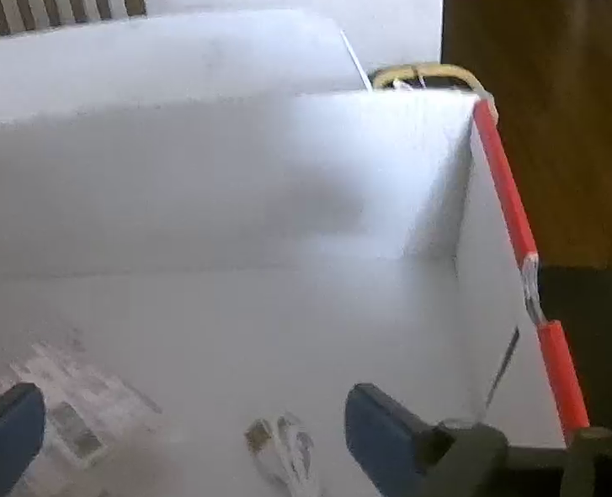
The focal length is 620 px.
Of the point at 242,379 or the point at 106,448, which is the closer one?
the point at 106,448

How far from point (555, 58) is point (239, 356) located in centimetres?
192.3

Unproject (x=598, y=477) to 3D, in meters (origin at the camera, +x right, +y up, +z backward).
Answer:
(0.046, -0.034, -0.084)

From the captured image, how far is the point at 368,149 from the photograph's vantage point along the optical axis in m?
0.290

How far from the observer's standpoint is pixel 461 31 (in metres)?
2.000

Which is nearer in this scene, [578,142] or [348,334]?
[348,334]

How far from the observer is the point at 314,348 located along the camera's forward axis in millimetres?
311

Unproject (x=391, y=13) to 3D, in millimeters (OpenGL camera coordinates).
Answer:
(196, 498, -1271)

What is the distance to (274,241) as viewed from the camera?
1.094ft

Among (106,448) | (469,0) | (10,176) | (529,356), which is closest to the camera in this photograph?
(529,356)

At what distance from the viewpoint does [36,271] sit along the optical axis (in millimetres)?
342

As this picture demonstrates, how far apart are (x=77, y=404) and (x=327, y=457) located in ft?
0.371

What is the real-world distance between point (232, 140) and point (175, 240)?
72mm

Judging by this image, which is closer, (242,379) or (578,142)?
(242,379)

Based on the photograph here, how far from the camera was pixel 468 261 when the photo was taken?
30.5 cm

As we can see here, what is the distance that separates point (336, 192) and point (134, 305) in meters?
0.125

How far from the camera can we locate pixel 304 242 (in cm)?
33.4

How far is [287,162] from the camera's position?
29.6cm

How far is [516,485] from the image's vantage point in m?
0.086

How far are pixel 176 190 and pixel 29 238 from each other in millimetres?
92

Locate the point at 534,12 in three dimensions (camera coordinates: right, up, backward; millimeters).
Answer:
(870, 856, -2101)

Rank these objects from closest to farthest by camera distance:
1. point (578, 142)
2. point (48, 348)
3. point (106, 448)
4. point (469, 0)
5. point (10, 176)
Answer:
point (106, 448) → point (48, 348) → point (10, 176) → point (578, 142) → point (469, 0)

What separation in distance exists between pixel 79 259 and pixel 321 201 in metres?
0.141
